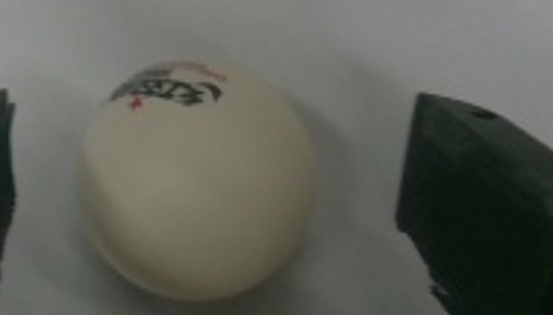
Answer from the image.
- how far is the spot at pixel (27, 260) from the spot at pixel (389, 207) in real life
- A string stretched from the spot at pixel (389, 207) to the spot at pixel (27, 260) would measure 7.3cm.
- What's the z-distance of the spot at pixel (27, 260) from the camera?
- The camera sees the spot at pixel (27, 260) at a depth of 12.0cm.
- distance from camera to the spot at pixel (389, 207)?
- The distance between the lens and the spot at pixel (389, 207) is 13.7cm.
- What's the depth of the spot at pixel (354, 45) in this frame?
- The camera sees the spot at pixel (354, 45) at a depth of 14.3cm.
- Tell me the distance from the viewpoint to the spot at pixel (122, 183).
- The image puts the spot at pixel (122, 183) at a depth of 9.5cm.
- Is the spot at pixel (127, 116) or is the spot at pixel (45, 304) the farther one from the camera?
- Of the spot at pixel (127, 116) and the spot at pixel (45, 304), the more distant from the viewpoint is the spot at pixel (45, 304).
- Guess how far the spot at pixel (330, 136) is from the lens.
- As far as I can tell, the spot at pixel (330, 136) is 13.8cm from the camera.
